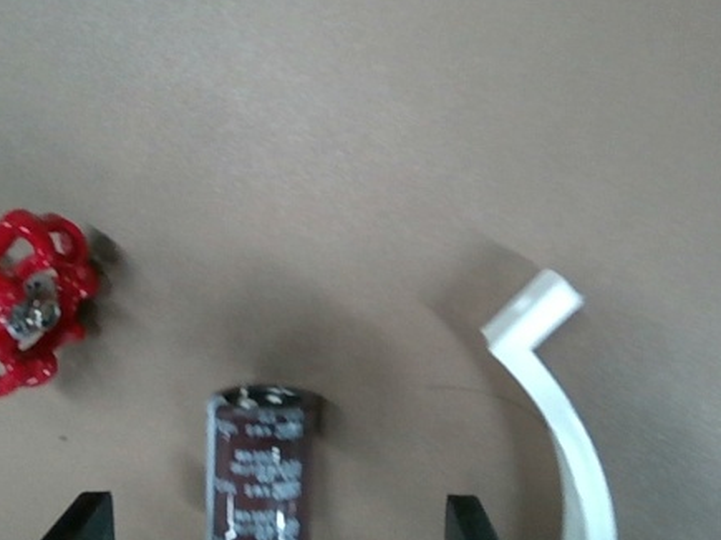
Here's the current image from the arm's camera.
What is the true 3D distance from pixel column 440, row 325 to the dark electrolytic capacitor located at column 262, row 481? (Unit: cm)
6.6cm

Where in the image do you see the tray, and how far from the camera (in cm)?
not in frame

What distance is pixel column 150, row 461 from the camera at? (Unit: cm)
19.4cm

Is the red-handled brass valve at a shallower depth than pixel column 357, row 335?
yes

